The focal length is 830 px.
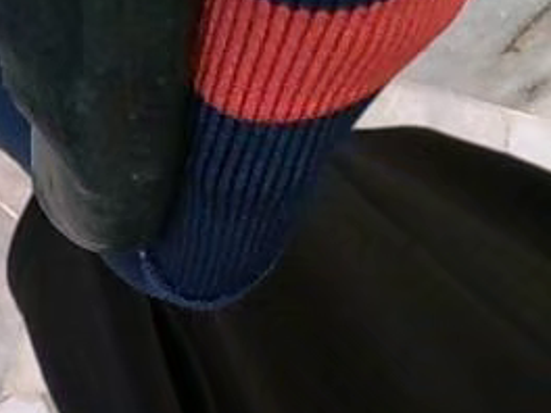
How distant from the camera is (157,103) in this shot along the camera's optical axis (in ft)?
0.214

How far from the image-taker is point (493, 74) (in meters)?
0.852

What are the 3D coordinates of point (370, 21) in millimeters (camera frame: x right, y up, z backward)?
(7, 14, -67)

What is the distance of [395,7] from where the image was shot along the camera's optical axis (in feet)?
0.225

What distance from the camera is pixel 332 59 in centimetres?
6.5

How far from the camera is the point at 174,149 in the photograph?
0.070 m

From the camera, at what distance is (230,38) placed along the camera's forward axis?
0.207 ft

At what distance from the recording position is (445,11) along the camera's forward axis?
0.228 ft

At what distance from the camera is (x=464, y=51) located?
0.831 m

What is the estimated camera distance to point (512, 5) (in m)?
0.828
